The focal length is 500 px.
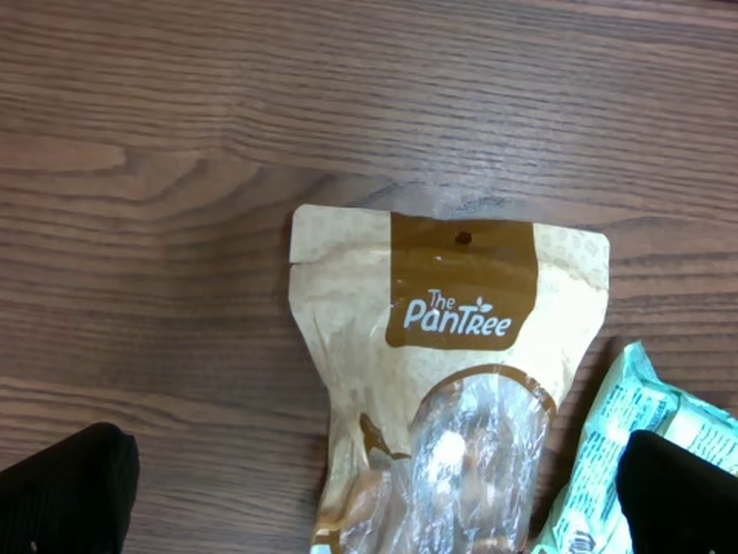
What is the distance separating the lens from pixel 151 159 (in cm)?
24.3

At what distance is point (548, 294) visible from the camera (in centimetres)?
23.2

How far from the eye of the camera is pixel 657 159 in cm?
24.6

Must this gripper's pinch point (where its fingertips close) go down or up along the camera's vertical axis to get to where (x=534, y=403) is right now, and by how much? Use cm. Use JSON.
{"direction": "down", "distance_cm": 2.8}

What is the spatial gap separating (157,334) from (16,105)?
129 mm

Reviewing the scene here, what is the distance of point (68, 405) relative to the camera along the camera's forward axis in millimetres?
258

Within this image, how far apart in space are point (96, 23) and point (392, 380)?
21.7 cm

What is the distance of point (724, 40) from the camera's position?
23.9 centimetres

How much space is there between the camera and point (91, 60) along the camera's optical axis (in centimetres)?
23.8

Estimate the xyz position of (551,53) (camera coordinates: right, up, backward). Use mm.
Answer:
(88, 108, -239)

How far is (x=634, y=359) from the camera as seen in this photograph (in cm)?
23.8

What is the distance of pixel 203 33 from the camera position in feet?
0.776

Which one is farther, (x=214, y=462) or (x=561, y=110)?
(x=214, y=462)

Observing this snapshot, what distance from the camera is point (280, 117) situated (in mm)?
242

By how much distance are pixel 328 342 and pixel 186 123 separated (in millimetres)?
127

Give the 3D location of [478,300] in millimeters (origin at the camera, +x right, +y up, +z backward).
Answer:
(49, -11, -221)

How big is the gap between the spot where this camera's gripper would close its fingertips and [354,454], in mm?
159

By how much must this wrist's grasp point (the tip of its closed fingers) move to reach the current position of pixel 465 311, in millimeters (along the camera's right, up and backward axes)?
(43, 19, -125)

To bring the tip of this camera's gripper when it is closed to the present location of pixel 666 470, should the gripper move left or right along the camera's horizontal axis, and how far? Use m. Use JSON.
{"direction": "right", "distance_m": 0.049}

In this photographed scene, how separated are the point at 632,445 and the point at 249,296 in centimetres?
19.5

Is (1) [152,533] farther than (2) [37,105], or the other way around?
(1) [152,533]

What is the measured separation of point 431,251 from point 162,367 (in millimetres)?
150

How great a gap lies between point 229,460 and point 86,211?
0.480 ft

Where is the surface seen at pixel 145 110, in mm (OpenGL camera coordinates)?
(-108, 81, -241)
